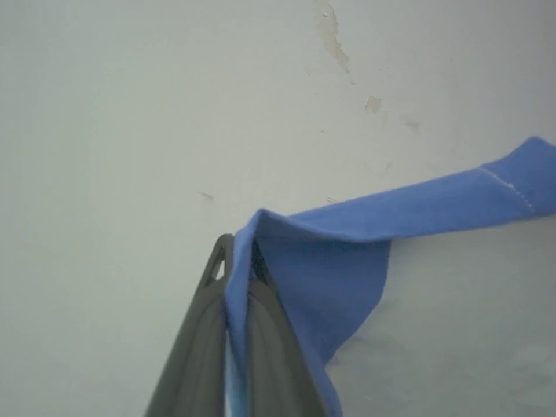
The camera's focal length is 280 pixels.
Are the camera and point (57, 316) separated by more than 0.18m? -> Yes.
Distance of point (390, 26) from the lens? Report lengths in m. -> 0.213
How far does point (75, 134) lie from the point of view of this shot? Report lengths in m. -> 0.187
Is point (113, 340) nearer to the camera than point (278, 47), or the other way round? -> point (278, 47)
